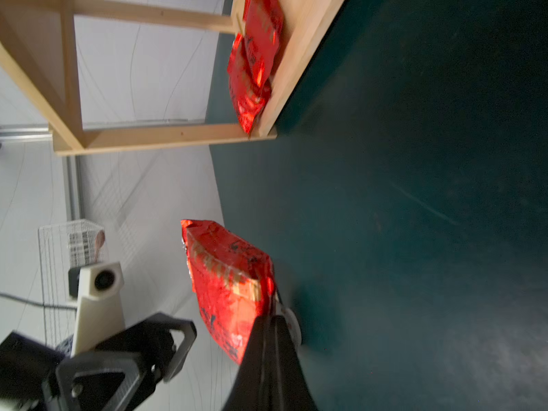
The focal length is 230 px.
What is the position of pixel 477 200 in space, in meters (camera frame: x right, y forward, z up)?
(0.101, 0.120, 0.003)

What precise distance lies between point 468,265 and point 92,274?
28.8 centimetres

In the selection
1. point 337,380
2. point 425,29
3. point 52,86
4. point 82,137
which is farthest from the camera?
point 337,380

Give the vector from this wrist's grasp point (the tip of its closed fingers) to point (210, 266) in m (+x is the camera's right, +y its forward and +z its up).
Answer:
(-0.025, 0.012, 0.022)

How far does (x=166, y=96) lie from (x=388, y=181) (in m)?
0.665

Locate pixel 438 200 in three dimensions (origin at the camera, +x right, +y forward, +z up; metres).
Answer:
(0.093, 0.137, 0.003)

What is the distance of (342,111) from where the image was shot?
0.630 feet

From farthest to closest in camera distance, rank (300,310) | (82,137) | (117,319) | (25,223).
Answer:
(25,223), (300,310), (117,319), (82,137)

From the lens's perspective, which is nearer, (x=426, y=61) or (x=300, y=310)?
(x=426, y=61)

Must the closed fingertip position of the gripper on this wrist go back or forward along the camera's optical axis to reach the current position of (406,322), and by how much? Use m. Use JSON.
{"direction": "forward", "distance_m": 0.070}

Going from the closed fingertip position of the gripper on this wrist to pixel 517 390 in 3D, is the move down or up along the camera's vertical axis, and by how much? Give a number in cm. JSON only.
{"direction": "down", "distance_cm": 3.3}

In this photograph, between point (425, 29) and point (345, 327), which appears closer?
point (425, 29)

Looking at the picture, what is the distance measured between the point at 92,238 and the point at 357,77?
2.303ft

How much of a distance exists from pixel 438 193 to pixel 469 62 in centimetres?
6.1

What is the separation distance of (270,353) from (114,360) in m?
0.182

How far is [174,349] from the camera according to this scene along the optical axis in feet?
0.811

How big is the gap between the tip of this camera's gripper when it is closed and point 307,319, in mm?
217

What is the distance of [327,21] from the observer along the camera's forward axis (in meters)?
0.168

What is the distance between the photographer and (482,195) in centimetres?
11.8

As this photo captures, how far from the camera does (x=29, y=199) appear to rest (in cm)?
59.5

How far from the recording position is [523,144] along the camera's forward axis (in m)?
0.103

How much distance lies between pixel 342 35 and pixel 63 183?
2.621 feet

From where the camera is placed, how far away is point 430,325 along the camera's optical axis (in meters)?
0.151

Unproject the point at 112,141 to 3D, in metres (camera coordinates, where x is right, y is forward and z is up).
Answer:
(-0.160, 0.218, 0.059)

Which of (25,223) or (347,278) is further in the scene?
(25,223)

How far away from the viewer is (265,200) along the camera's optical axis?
0.362 metres

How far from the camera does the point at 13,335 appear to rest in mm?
221
